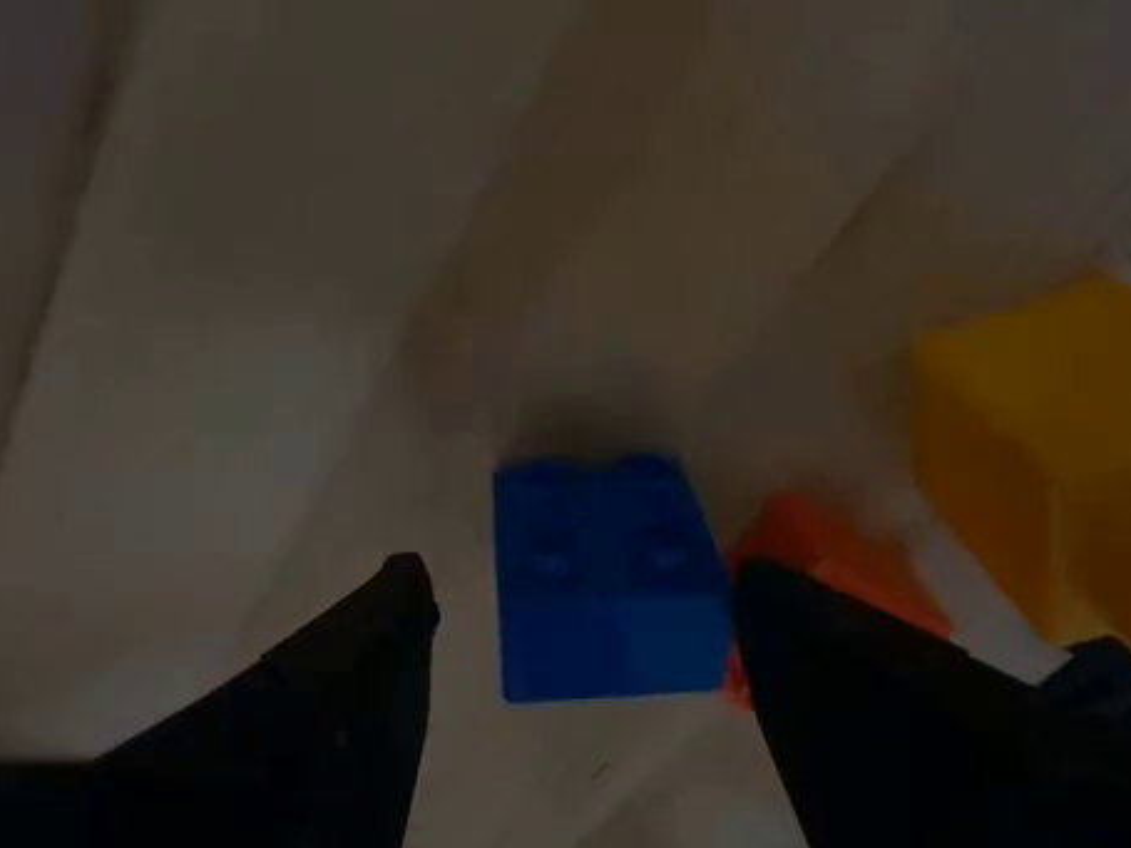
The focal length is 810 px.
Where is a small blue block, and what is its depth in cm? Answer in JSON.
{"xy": [607, 558], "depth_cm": 11.1}
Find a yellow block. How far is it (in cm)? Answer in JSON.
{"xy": [1112, 476], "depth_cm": 9.2}
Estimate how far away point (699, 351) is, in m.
0.12
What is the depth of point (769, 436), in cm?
13.2
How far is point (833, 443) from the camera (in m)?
0.13
